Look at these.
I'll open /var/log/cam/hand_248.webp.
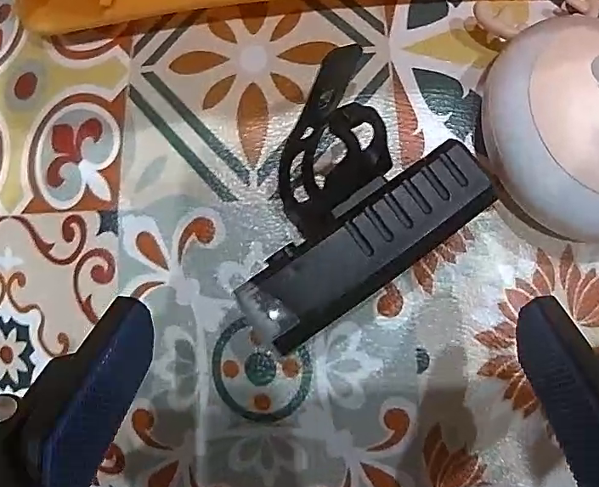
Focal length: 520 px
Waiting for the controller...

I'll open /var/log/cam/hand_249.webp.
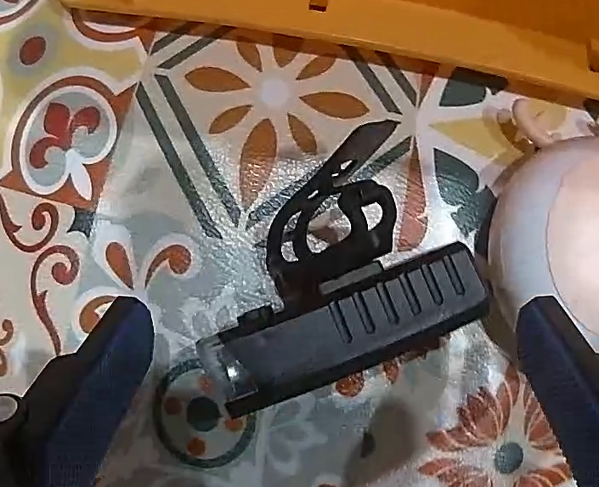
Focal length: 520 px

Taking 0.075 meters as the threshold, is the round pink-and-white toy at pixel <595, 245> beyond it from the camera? yes
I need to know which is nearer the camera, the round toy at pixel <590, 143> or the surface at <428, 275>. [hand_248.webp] round toy at pixel <590, 143>
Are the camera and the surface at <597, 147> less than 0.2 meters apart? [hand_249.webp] yes
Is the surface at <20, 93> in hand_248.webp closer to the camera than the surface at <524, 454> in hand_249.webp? no
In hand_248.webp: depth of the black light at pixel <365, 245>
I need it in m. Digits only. 0.127
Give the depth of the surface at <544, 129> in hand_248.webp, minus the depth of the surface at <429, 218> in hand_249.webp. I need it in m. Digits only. -0.030
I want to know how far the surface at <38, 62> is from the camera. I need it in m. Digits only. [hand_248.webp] 0.177
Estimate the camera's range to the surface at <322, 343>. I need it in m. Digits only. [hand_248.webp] 0.153
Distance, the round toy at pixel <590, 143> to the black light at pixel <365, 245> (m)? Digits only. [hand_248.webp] 0.066
